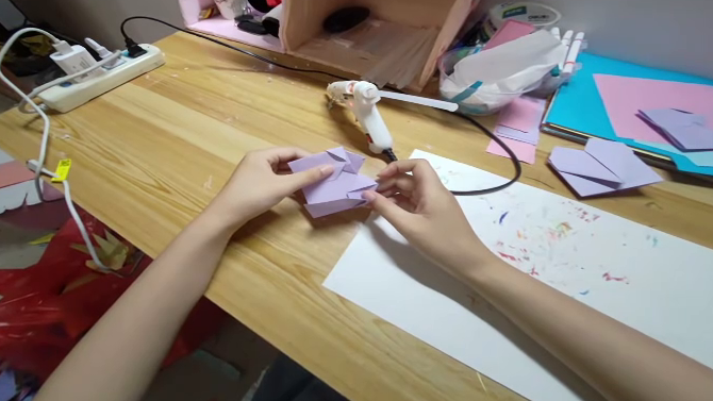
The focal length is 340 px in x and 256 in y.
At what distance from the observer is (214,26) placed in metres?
0.484

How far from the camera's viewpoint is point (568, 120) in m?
0.420

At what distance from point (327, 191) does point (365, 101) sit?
0.125 m

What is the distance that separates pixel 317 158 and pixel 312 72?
0.771 ft

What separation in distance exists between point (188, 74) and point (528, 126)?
0.479 m

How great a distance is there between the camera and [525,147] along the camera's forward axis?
408 millimetres

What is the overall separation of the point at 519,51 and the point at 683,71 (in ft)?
0.830

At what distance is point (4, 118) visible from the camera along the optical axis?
37.8 cm

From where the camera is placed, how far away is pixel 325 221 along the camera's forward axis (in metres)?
0.351

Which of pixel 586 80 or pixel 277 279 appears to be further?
pixel 586 80

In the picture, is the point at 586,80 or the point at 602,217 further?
the point at 586,80

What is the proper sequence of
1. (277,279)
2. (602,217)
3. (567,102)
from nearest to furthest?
(277,279), (602,217), (567,102)

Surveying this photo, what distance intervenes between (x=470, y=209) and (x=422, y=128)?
0.443ft

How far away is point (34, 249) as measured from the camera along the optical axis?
3.412 ft

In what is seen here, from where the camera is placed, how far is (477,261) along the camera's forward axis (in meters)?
0.297

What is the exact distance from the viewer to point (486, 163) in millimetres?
396

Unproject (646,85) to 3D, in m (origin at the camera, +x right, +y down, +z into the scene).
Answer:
(0.372, -0.198, 0.450)

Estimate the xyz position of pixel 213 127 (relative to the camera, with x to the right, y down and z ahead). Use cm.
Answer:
(-18.0, -11.8, 39.3)

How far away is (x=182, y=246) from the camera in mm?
278

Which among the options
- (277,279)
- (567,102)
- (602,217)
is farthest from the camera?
(567,102)

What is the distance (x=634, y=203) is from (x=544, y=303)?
20.2 centimetres

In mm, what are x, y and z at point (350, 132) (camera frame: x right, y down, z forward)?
(-6, -107, 400)

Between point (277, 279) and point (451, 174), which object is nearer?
point (277, 279)
